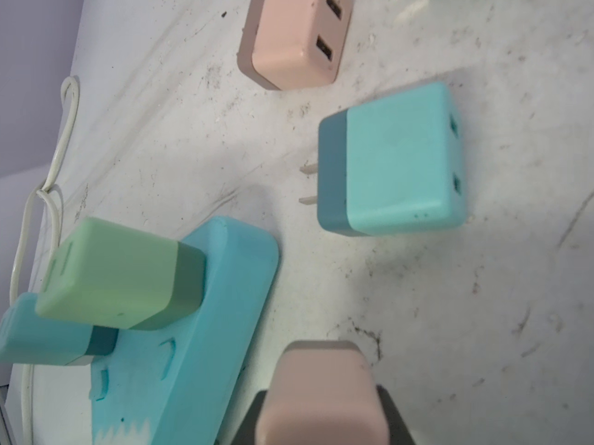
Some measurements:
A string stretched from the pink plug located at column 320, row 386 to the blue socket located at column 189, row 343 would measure 7.8 centimeters.
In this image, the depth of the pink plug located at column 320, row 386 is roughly 6.8 centimeters.
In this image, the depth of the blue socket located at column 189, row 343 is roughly 12.8 centimeters.
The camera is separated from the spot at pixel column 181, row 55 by 26.1 centimeters.
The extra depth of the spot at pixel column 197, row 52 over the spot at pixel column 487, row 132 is 14.2 centimeters.
